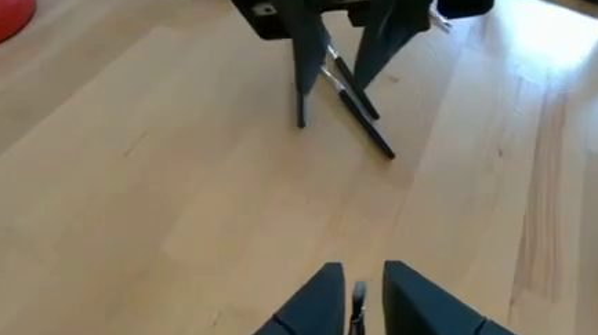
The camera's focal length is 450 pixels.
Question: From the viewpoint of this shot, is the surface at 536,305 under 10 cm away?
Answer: No.

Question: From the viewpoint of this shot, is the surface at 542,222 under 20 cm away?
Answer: No.

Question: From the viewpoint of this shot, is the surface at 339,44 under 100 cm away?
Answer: Yes.

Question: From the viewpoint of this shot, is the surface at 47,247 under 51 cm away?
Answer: Yes.

